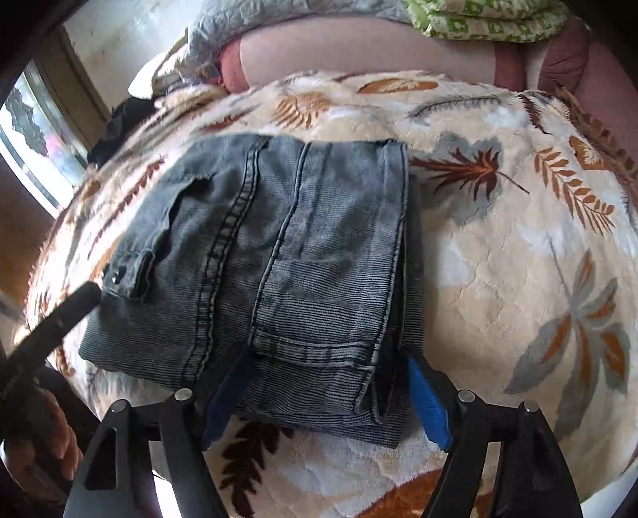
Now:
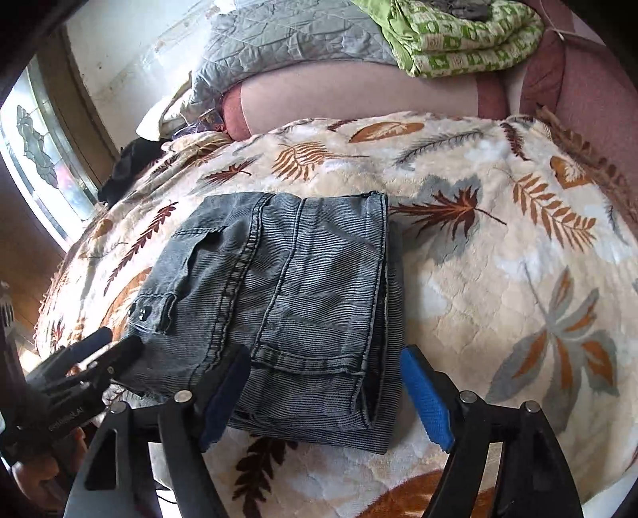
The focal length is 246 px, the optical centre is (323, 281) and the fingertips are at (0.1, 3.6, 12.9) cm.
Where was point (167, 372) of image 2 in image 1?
[147, 351]
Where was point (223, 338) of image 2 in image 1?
[212, 312]
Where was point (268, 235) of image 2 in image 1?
[265, 184]
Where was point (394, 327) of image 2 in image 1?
[413, 300]
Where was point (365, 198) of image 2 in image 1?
[381, 146]
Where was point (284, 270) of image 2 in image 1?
[283, 228]
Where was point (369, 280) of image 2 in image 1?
[387, 242]
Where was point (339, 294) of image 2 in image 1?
[351, 259]
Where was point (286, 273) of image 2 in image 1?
[286, 232]
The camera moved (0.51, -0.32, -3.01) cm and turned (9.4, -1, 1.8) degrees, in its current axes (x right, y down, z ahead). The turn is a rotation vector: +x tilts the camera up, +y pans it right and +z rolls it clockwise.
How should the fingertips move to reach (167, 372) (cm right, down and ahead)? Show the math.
Match in image 1: (147, 351)
Lens distortion: too large to triangulate
Depth by eye ≈ 12.8 cm
Right of the camera ≈ -10.1 cm
Down from the camera ≈ 5.9 cm
Offset = (right, down, depth) − fingertips = (-10.1, 5.9, 12.8) − (0.1, 3.6, 12.9) = (-10.2, 2.3, -0.1) cm
Between the fingers? no
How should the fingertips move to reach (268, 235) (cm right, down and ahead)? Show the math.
Match in image 1: (265, 184)
Lens distortion: small
With the camera's turn undone = (265, 184) rotated by (-9.4, 1, -1.8) degrees = (270, 230)
Shift in y = 230 − 235 = -5 px, too small to triangulate
Depth by eye ≈ 19.5 cm
Right of the camera ≈ -4.5 cm
Down from the camera ≈ -3.7 cm
Offset = (right, down, depth) − fingertips = (-4.5, -3.7, 19.5) − (0.1, 3.6, 12.9) = (-4.6, -7.3, 6.6) cm
Between the fingers? no
